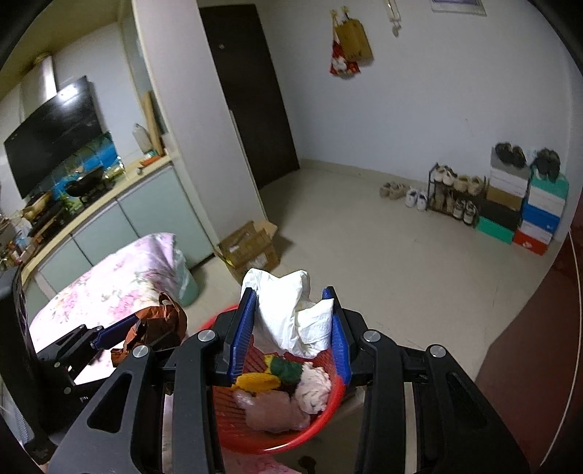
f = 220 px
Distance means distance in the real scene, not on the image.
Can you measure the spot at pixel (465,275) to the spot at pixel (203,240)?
159.8cm
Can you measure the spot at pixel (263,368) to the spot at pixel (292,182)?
200.5cm
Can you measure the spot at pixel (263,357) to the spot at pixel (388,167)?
181.1cm
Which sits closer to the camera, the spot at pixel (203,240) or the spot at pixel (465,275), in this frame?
the spot at pixel (465,275)
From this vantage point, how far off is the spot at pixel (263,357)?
35.7cm
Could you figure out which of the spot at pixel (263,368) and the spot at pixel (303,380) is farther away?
the spot at pixel (263,368)
